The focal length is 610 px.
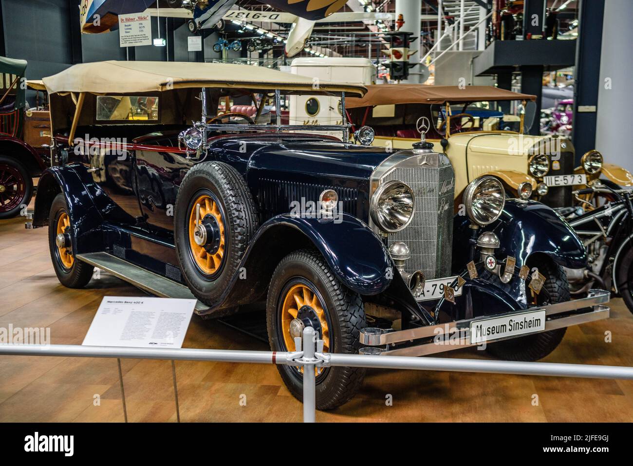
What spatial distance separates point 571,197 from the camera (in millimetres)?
6309

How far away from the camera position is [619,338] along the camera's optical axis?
3920 millimetres

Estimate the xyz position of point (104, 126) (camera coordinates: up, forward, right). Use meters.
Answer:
(0.88, 5.12, -1.76)

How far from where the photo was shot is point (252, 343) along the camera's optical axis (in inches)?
143

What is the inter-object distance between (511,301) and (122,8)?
8.05m

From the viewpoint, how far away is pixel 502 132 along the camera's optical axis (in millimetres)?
7109

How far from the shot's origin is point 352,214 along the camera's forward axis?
3029 millimetres

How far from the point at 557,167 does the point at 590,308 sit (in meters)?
3.49

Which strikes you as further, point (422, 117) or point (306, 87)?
point (422, 117)

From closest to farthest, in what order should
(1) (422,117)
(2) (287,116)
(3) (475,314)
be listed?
(3) (475,314), (2) (287,116), (1) (422,117)

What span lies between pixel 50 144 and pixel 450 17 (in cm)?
2208

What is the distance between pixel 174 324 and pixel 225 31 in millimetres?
23597

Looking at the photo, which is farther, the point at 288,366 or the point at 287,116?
the point at 287,116

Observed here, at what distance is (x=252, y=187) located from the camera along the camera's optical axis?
3.51 meters

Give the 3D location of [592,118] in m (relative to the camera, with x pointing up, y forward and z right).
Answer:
(1.48, 7.89, 3.54)

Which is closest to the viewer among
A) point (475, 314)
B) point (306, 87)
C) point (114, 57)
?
point (475, 314)

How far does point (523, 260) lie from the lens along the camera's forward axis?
3312 millimetres

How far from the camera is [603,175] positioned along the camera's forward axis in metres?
6.32

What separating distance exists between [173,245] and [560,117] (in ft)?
63.7

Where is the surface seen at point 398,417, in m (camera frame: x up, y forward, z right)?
(-0.83, 2.77, 0.37)

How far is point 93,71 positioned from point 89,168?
86cm

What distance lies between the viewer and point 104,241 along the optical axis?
462cm

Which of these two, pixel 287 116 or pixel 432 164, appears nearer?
pixel 432 164
